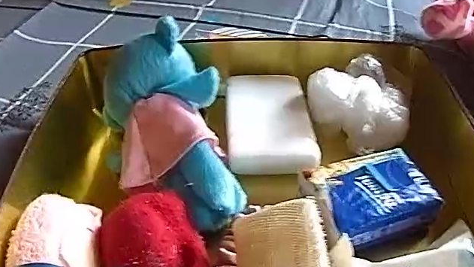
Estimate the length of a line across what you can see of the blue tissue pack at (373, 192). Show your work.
Real span ~ 5.2 cm
Edges: (363, 156), (388, 240)
Span in pixels = sqrt((388 - 363)**2 + (240 - 156)**2) = 88 px
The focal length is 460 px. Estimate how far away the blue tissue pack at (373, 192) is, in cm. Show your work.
Depth = focal length * real span / span in pixels = 460 * 5.2 / 88 = 27.2 cm
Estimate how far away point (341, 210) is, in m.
0.24
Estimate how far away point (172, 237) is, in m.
0.23
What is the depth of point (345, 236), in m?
0.23
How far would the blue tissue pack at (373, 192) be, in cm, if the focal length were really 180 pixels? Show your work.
Depth = focal length * real span / span in pixels = 180 * 5.2 / 88 = 10.6 cm
